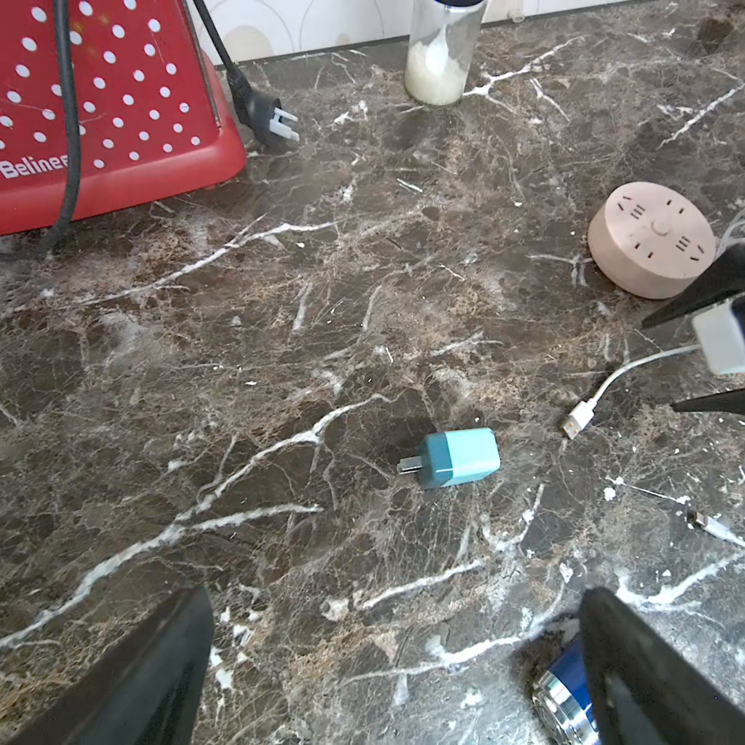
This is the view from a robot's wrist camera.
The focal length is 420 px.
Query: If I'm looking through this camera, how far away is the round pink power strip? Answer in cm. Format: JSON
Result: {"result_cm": 35.6}
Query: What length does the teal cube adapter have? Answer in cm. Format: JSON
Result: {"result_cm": 6.2}
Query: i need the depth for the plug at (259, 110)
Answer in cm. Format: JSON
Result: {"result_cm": 35.9}
